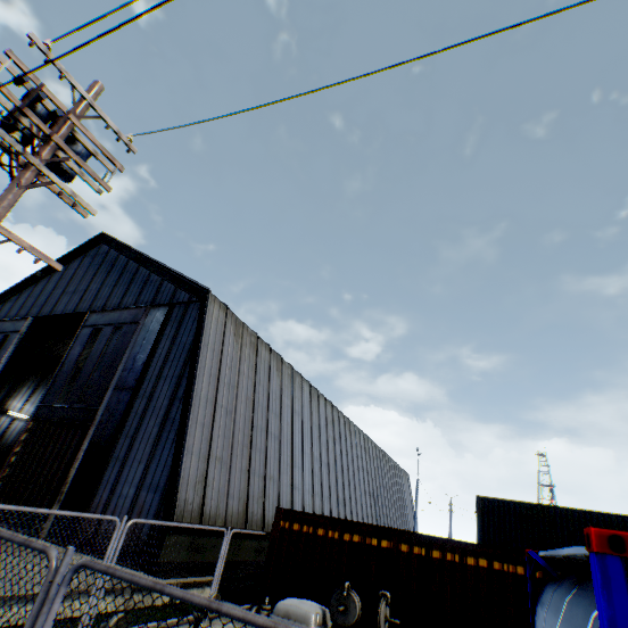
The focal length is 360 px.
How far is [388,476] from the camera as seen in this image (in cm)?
4054

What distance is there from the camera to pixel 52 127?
282 inches

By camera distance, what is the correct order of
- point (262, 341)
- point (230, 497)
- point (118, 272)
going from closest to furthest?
1. point (230, 497)
2. point (262, 341)
3. point (118, 272)

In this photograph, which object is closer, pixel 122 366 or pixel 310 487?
pixel 122 366

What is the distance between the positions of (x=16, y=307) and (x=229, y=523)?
22.0 m

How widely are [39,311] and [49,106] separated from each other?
21133mm

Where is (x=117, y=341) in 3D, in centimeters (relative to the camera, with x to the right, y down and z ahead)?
(-972, 147, 1832)

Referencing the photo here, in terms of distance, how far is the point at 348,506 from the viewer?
26680mm

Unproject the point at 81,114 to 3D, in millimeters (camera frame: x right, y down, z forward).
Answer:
(-4539, -3865, 7496)

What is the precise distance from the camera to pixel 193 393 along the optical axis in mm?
14181

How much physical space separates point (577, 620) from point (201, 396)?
43.8 feet

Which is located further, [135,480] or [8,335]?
[8,335]

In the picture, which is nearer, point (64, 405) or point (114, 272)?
point (64, 405)

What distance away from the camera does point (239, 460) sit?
15.8m

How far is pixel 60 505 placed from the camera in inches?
564

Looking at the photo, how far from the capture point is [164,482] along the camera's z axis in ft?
42.5

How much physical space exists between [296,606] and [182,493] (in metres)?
7.32

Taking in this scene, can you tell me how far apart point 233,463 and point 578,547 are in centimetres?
1420

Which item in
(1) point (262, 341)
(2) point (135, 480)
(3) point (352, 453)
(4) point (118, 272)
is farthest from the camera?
(3) point (352, 453)

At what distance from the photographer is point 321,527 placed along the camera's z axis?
1132 cm

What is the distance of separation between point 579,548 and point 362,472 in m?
31.4

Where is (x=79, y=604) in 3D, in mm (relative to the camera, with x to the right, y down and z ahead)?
(-5387, 6706, 8149)

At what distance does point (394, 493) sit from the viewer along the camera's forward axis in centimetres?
4152
